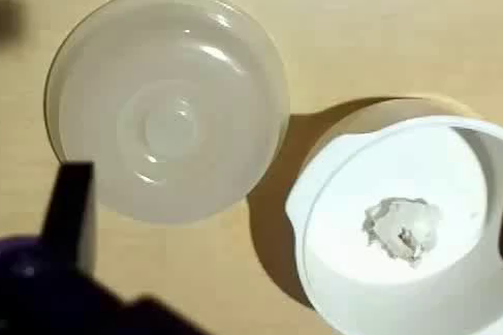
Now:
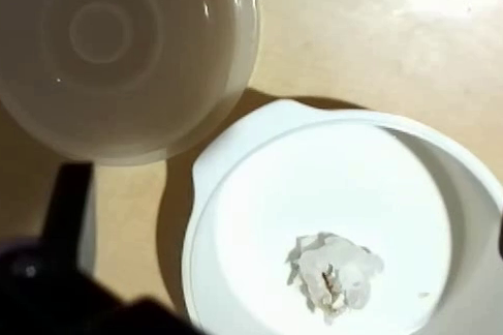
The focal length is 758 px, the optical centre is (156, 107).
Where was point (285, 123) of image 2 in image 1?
[349, 150]
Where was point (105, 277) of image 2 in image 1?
[225, 295]
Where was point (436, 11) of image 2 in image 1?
[417, 5]
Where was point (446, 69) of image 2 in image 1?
[438, 45]
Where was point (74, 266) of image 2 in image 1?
on the gripper
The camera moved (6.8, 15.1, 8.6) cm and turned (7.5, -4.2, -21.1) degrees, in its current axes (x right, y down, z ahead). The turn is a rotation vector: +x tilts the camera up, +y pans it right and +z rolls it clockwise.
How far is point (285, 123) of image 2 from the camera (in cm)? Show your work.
In image 1: (349, 150)
Lens distortion: small
Corrected for the turn = (349, 150) rotated by (-7.5, 4.2, 21.1) degrees = (365, 331)
Disparity in y = 331 - 123 = 208 px
Pixels from centre = 331 - 107 = 224 px
Depth = (focal length * move down - pixels from centre * move ahead) / disparity = (758 * 15.1 - 224 * 8.6) / 208 = (11445.8 - 1926.4) / 208 = 9519.4 / 208 = 45.8 cm
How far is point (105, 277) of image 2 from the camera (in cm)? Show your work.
In image 1: (225, 295)
Lens distortion: small
Corrected for the turn = (225, 295) rotated by (-7.5, 4.2, 21.1) degrees = (190, 427)
Disparity in y = 427 - 277 = 150 px
Pixels from centre = 427 - 107 = 320 px
Depth = (focal length * move down - pixels from centre * move ahead) / disparity = (758 * 15.1 - 320 * 8.6) / 150 = (11445.8 - 2752) / 150 = 8693.8 / 150 = 58.0 cm
